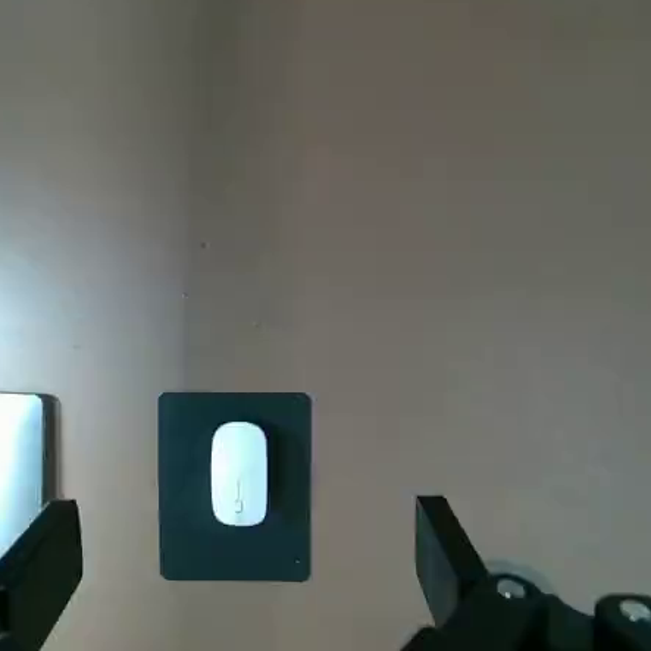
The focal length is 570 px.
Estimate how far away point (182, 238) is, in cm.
60.1
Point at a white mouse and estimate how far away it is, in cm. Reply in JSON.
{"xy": [238, 453], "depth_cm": 57.3}
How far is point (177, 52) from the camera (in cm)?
59.1
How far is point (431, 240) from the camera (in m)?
0.595
